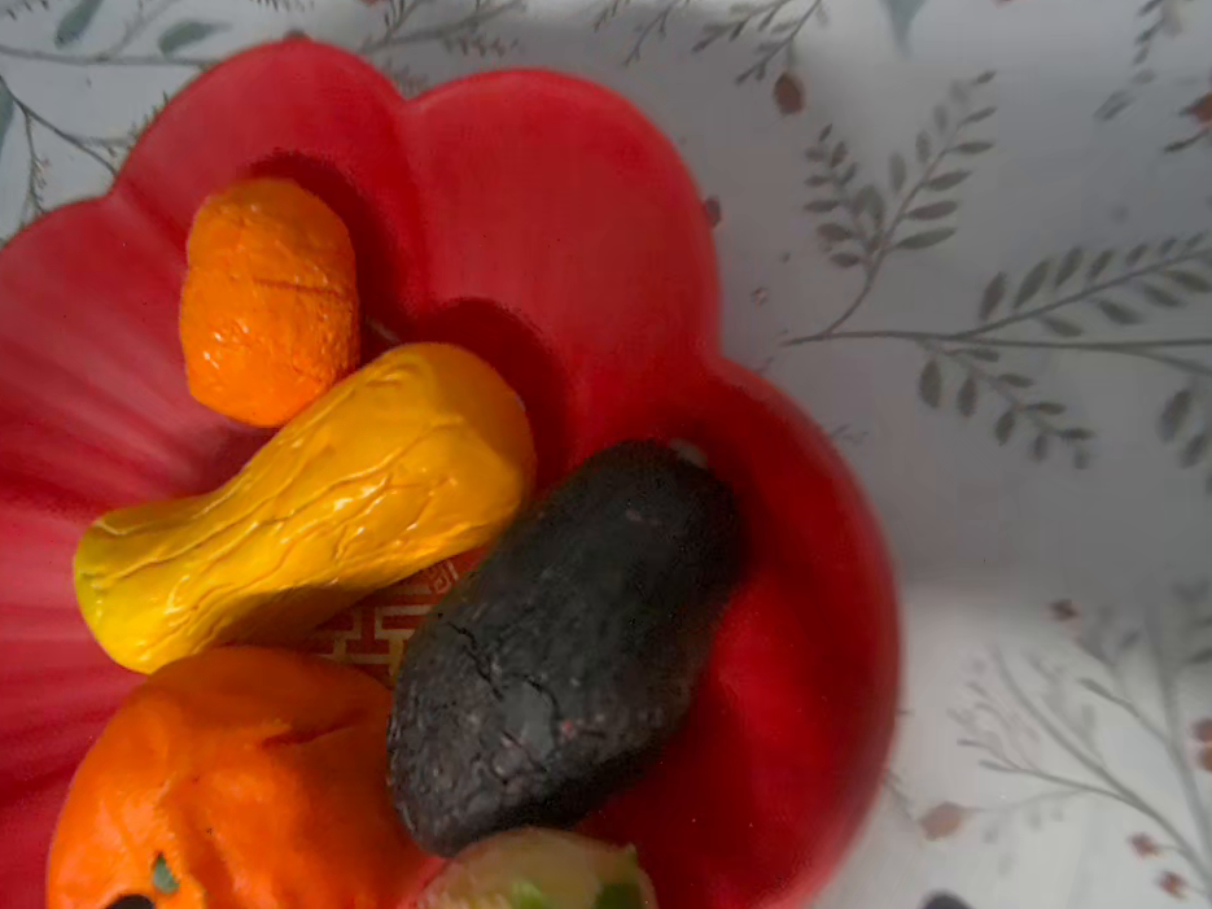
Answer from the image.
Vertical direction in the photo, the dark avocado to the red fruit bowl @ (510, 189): up.
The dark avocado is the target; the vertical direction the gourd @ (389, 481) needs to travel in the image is down.
